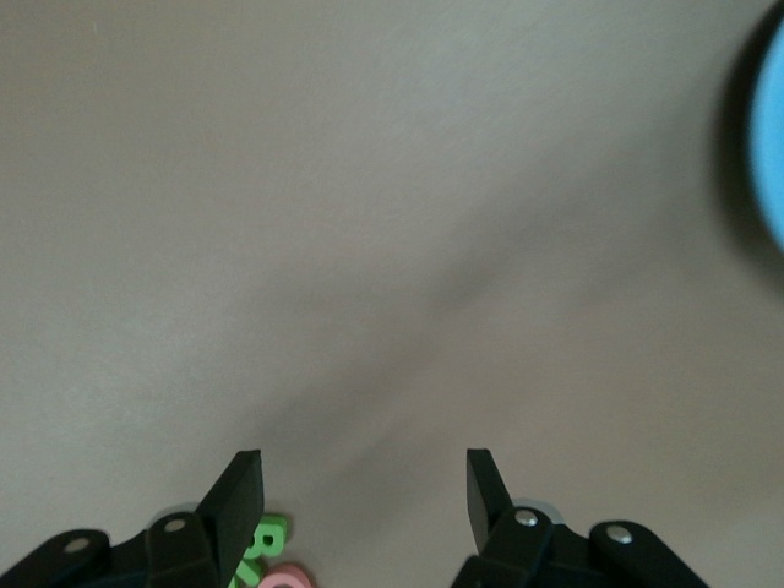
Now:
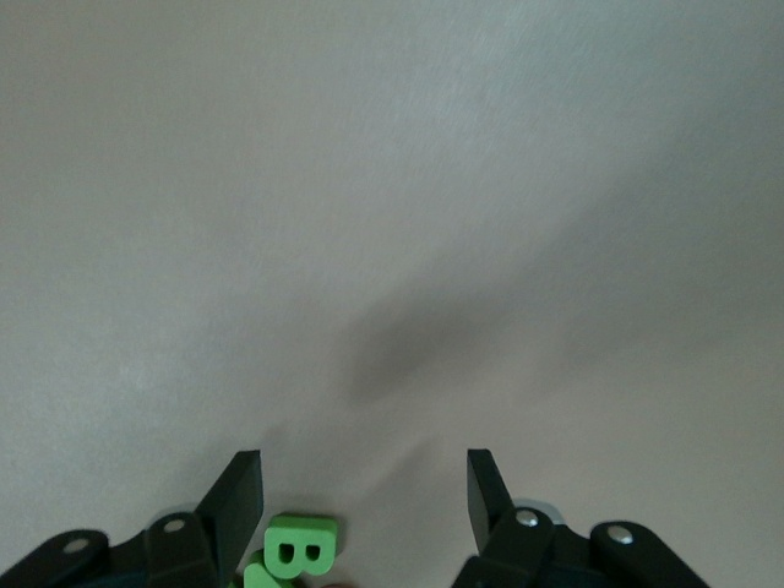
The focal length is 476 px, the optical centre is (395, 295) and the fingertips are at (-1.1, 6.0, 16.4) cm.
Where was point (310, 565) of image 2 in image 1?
[266, 548]
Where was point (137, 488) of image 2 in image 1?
[140, 485]
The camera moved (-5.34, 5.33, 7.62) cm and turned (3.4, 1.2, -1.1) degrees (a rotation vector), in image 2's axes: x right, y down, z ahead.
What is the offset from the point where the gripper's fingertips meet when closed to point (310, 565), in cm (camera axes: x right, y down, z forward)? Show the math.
In image 1: (266, 548)
Lens distortion: small
Without the rotation = (266, 548) rotated by (-3.4, -1.2, 1.1) degrees = (245, 584)
Parallax in x = 245 − 310 = -65 px
Pixels from centre = 245 − 395 = -150 px
Depth = (focal length × move right − pixels from centre × move ahead) / parallax = (476 × (-5.34) − (-150) × 7.62) / (-65) = (-2541.84 − (-1143)) / (-65) = -1398.84 / (-65) = 21.5 cm
Right of the camera = (x − centre x) × depth / focal length = (310 − 395) × 21.5 / 476 = -3.8 cm
Down from the camera = (y − centre y) × depth / focal length = (565 − 295) × 21.5 / 476 = 12.2 cm
Offset = (right, down, depth) − fingertips = (-3.8, 12.2, 21.5) − (-1.1, 6.0, 16.4) = (-2.7, 6.2, 5.1) cm
Between the fingers? no
